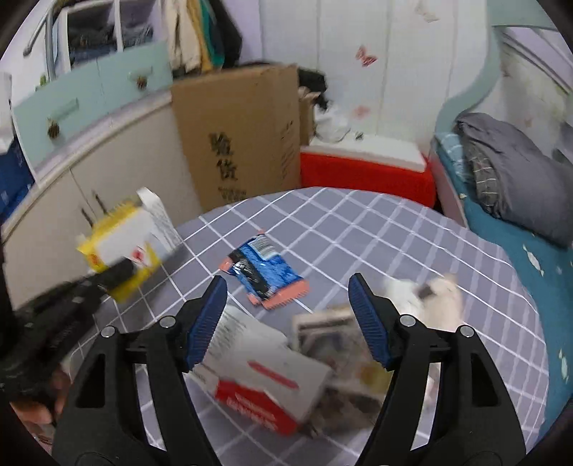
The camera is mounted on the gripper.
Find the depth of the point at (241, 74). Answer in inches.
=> 23 inches
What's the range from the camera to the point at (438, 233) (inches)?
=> 9 inches
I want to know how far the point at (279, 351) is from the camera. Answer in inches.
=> 5 inches
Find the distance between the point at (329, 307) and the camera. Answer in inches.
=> 7 inches
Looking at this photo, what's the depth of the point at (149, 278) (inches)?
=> 8 inches
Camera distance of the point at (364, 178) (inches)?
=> 43 inches
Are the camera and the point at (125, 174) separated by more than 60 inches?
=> No
